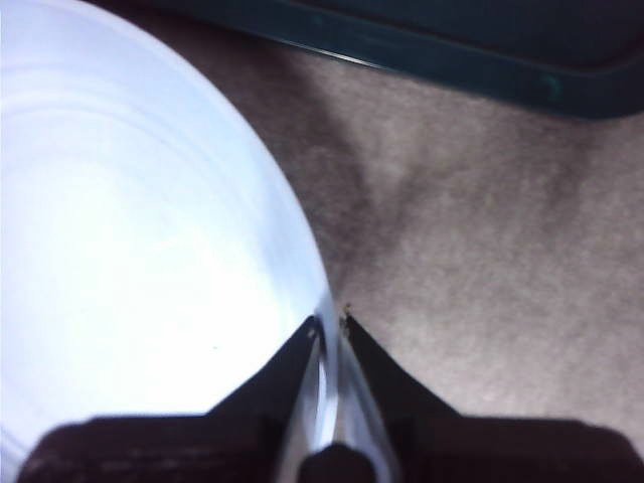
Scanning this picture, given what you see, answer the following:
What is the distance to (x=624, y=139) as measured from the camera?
0.116 m

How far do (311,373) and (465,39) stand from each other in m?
0.091

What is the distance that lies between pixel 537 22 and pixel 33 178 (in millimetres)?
157

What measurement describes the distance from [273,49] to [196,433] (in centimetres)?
10.5

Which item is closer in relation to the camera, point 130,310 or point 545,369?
point 545,369

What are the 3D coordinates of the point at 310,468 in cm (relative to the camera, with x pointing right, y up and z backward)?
(-0.3, -3.2, -6.3)

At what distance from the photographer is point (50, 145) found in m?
0.146

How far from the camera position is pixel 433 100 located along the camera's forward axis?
0.400 feet

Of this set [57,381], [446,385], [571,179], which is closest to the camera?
[571,179]

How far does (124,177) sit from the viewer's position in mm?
145

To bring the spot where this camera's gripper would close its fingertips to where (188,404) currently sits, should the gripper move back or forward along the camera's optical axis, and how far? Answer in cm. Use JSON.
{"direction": "forward", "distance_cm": 2.8}

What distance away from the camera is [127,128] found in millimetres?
140

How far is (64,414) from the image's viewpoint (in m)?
0.174

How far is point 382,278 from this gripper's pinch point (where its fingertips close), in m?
0.022

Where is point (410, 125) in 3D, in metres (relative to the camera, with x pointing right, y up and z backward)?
(0.022, 0.032, -0.125)

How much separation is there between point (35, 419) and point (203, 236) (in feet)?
0.349

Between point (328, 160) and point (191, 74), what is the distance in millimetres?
44

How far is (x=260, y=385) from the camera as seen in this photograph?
0.293 feet

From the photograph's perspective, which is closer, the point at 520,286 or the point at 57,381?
the point at 520,286

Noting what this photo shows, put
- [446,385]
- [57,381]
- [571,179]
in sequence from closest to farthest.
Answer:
[571,179]
[446,385]
[57,381]

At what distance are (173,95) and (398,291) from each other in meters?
0.087

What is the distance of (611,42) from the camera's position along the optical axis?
10.9 cm

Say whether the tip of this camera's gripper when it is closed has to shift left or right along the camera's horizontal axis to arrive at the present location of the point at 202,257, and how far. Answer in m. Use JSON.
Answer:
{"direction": "left", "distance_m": 0.041}

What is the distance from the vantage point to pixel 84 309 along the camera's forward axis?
0.161 meters

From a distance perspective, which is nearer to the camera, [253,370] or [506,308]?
[506,308]

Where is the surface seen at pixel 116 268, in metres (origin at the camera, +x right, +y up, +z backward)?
(-0.072, -0.010, -0.154)

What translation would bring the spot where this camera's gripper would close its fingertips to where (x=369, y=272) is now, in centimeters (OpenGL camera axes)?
(1.2, 1.6, -0.3)
